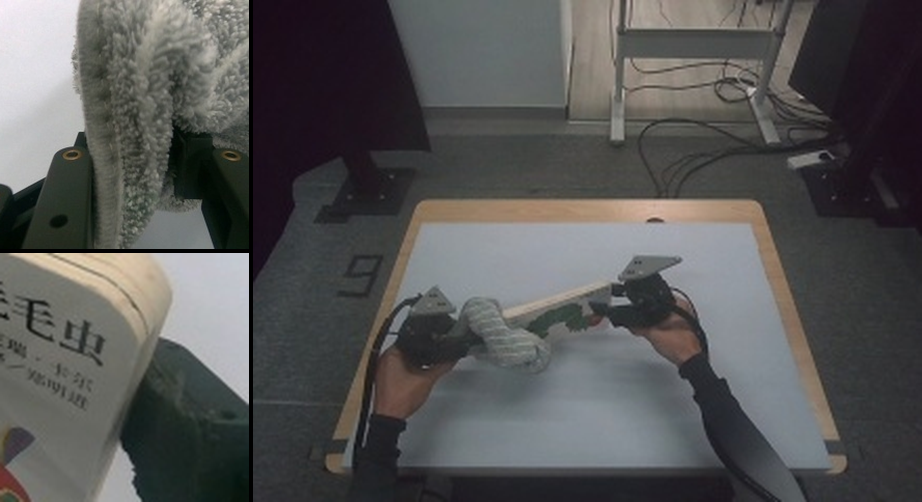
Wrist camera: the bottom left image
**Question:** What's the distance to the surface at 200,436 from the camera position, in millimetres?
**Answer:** Roughly 78 millimetres from the viewpoint.

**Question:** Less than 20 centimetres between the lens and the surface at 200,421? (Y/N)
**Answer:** Y

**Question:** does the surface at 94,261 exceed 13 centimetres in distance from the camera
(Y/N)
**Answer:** N

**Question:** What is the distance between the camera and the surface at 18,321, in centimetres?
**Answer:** 8 centimetres or so.

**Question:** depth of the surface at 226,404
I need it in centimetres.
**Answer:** Roughly 8 centimetres.

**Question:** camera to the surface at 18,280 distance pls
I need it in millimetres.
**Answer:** About 74 millimetres.

